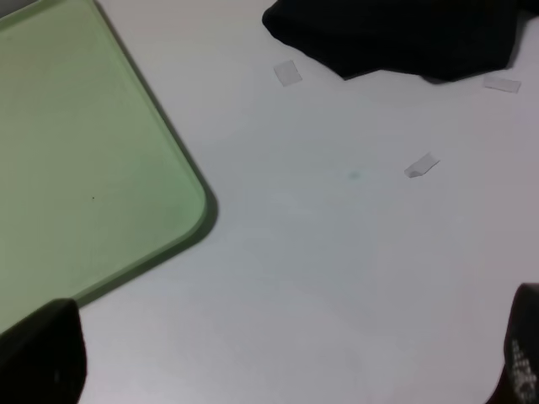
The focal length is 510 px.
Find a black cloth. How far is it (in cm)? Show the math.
Position in the image: (442, 39)
Endpoints: (280, 40), (514, 40)
Size in pixels = 514 - 280 = 234 px
Actual size ~ 20.4 cm
Depth = focal length * actual size / size in pixels = 510 * 20.4 / 234 = 44.5 cm
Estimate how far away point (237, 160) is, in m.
0.432
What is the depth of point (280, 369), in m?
0.340
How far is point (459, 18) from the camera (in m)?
0.441
